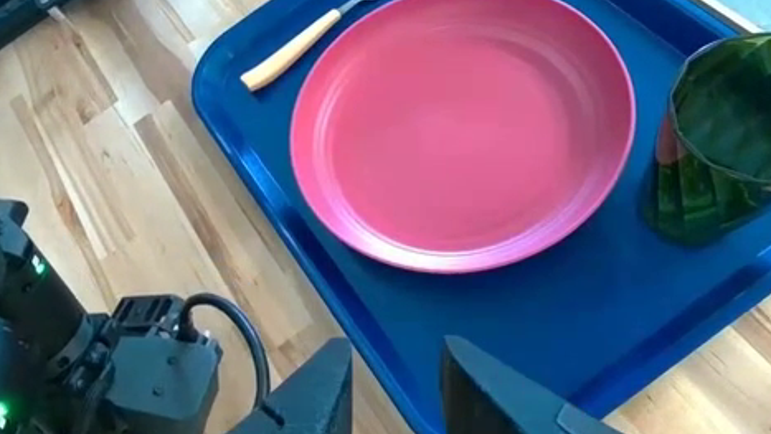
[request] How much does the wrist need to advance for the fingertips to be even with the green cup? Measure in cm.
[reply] about 23.3 centimeters
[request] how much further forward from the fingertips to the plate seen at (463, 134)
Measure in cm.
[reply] about 33.8 centimeters
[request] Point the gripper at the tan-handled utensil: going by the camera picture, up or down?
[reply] up
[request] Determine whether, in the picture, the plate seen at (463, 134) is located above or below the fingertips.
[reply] above
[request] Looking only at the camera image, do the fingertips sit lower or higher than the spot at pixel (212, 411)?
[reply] higher
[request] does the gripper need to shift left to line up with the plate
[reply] no
